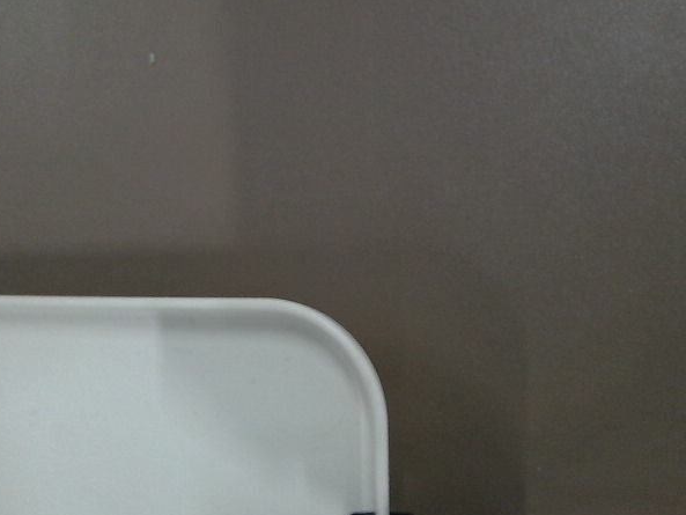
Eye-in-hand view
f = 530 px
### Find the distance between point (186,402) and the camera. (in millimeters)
around 181 millimeters

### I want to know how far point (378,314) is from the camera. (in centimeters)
around 17.5 centimeters

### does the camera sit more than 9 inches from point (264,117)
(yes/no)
no

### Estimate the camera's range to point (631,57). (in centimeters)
around 15.6 centimeters

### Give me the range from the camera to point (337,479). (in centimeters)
around 16.9 centimeters

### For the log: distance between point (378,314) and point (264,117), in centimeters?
around 7.9 centimeters

